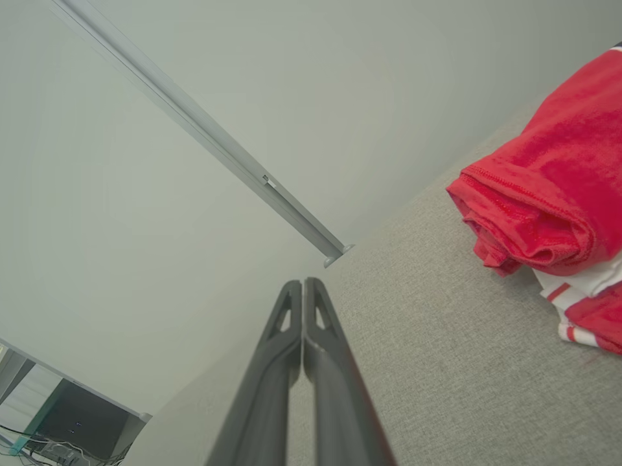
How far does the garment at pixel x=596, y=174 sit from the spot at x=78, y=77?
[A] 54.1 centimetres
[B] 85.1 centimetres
B
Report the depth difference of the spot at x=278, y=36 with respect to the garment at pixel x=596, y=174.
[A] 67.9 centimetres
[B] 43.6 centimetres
B
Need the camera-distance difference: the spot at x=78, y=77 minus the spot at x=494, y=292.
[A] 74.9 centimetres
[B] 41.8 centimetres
B
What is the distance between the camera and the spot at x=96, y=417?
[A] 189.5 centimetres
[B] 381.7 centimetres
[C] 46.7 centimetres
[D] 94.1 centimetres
A
